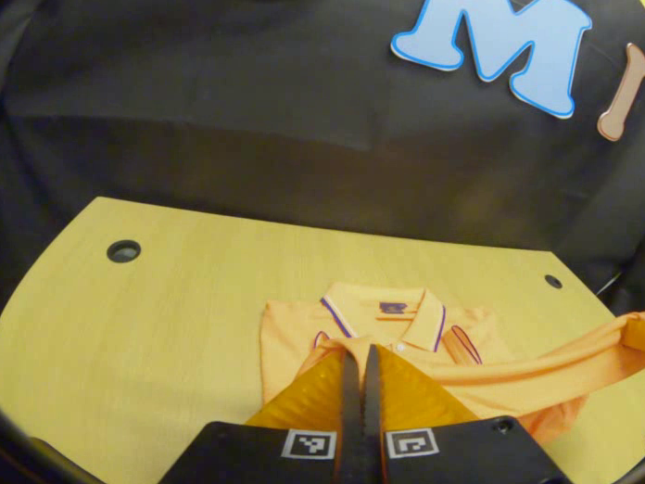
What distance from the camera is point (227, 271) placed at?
41.8 cm

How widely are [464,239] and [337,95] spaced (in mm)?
432

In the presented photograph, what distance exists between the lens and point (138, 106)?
15.29 inches

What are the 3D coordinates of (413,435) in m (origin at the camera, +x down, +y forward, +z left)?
(0.064, 0.066, -0.023)

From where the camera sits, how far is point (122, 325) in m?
0.289

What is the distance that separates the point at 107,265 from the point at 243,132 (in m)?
0.317

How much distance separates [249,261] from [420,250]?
32.2cm

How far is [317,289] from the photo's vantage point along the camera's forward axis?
1.393ft

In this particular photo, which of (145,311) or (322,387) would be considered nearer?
(322,387)

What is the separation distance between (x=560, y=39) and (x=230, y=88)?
0.632 metres

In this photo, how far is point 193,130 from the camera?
42.3cm

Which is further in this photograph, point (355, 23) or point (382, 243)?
point (382, 243)

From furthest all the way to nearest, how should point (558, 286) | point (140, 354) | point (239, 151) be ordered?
point (558, 286), point (239, 151), point (140, 354)

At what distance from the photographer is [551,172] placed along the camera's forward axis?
1.618 feet

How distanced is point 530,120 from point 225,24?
579mm

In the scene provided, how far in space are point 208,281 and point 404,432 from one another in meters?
0.371

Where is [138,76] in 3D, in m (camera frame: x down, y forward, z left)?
(-0.303, 0.358, 0.329)

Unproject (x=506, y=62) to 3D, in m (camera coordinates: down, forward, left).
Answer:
(-0.346, 0.344, -0.305)

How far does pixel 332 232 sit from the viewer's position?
1.818 feet

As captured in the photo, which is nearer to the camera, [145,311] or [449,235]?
[145,311]

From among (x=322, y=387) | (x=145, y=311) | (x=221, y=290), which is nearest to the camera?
(x=322, y=387)

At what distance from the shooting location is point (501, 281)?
513 millimetres

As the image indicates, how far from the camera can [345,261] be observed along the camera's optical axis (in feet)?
1.611
